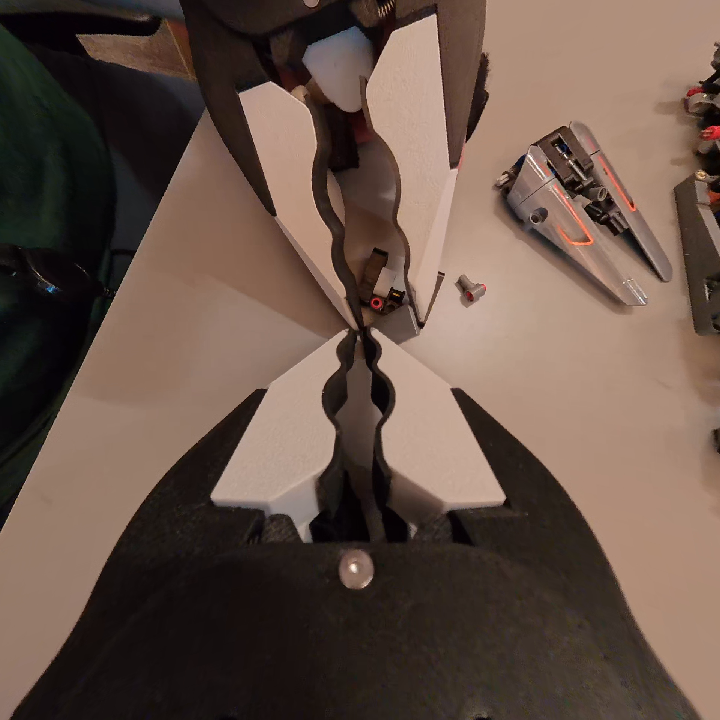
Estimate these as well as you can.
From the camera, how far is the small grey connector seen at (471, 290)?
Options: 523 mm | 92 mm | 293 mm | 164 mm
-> 164 mm
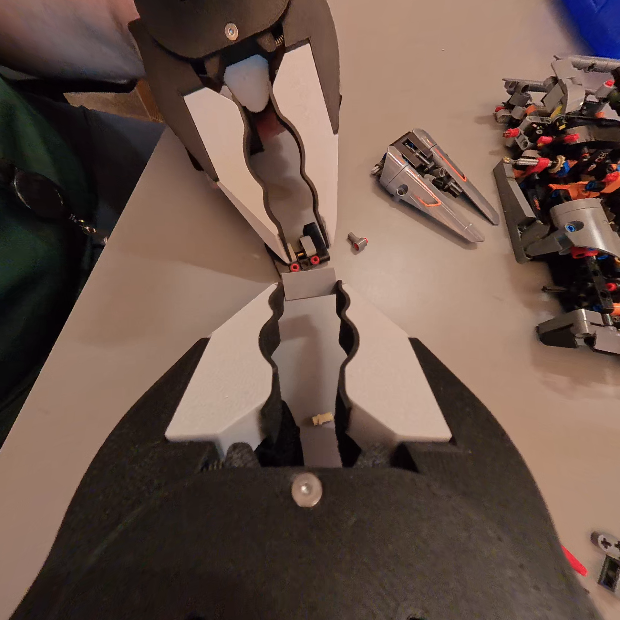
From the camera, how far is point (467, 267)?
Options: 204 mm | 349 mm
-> 204 mm
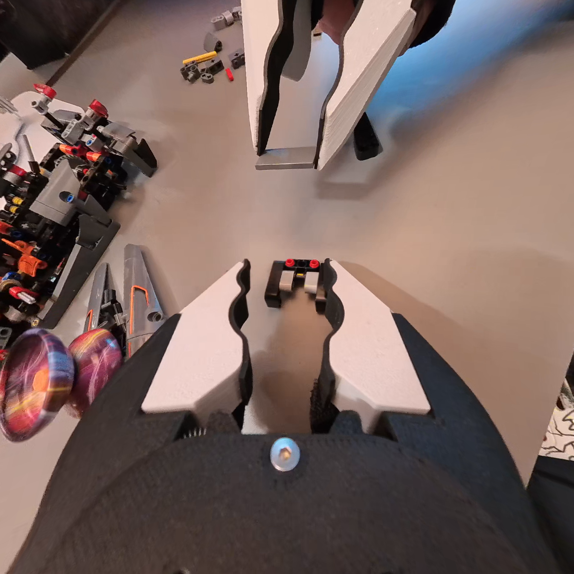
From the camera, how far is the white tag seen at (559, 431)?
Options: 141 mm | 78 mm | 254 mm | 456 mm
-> 141 mm
